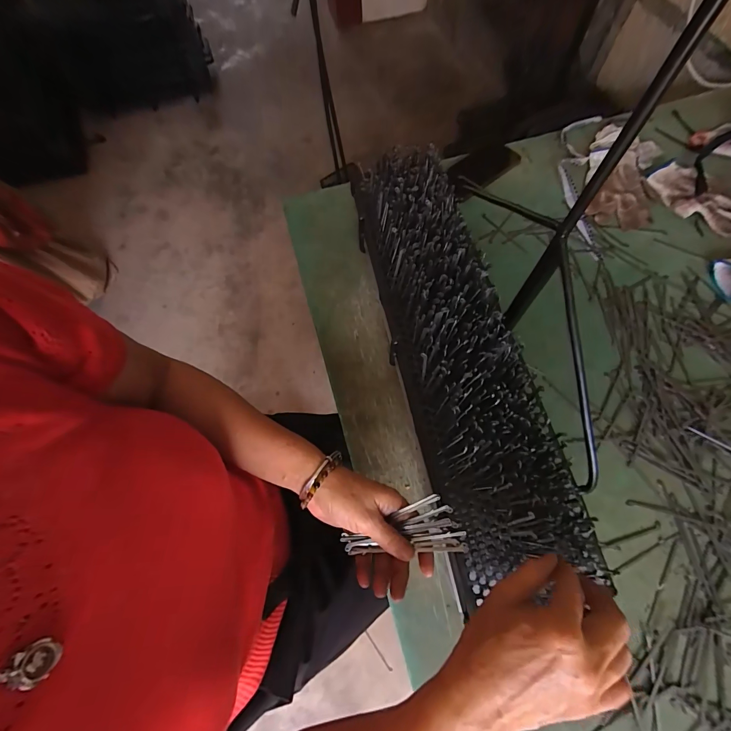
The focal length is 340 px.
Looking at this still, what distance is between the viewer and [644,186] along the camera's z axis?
1.979 feet

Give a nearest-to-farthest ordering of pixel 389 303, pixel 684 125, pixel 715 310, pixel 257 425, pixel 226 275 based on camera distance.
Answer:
pixel 257 425 → pixel 389 303 → pixel 715 310 → pixel 684 125 → pixel 226 275

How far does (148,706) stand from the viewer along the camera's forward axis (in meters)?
0.185

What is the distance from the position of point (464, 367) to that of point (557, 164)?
0.566 metres

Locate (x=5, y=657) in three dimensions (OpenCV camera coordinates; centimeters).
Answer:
(-15.6, 12.6, 14.6)

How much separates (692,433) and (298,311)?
3.622 feet

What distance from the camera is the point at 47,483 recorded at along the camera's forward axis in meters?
0.181

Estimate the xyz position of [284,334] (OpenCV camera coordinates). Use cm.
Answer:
(-29.8, -11.3, 123.8)

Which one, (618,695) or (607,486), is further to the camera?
(607,486)

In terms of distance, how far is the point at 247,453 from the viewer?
1.102ft

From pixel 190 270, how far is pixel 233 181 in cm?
55.6

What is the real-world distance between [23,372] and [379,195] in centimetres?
43.9

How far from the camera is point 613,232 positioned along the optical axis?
1.926 feet

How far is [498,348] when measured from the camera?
37.1cm

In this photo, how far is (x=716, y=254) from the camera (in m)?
0.558

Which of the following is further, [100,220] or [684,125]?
[100,220]

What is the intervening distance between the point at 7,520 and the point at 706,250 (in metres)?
0.881

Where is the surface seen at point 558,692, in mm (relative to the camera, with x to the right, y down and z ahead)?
(118, 200, 206)

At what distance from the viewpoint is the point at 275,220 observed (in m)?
1.443

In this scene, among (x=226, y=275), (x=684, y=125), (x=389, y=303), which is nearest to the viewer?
(x=389, y=303)

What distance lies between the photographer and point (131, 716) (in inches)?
6.95

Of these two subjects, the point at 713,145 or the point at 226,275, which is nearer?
the point at 713,145

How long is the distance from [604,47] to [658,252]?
3.173ft
